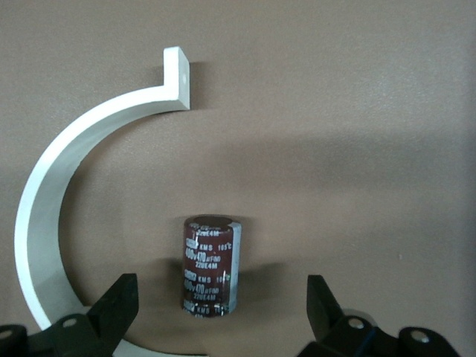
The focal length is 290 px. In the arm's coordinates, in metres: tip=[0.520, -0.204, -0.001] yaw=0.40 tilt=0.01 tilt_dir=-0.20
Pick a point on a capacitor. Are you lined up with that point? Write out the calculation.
Capacitor: at (211, 265)
Going straight down, the gripper lands at: (222, 290)
Error right in the image ≈ -0.003 m
Error up in the image ≈ 0.023 m
Image right, in the arm's axes = (cos(yaw), sin(yaw)) = (cos(0.40), sin(0.40)) = (0.921, 0.389)
Image up, in the arm's axes = (-sin(yaw), cos(yaw)) = (-0.389, 0.921)
Move = error right * image right + error up * image up = -0.003 * (0.921, 0.389) + 0.023 * (-0.389, 0.921) = (-0.012, 0.020) m
Target = tip + move = (0.520, -0.204) + (-0.012, 0.020) = (0.508, -0.184) m
Length of the move = sqrt((-0.012)^2 + 0.020^2) = 0.023 m
Lined up (within 0.02 m)? 0.023 >= 0.02, so no
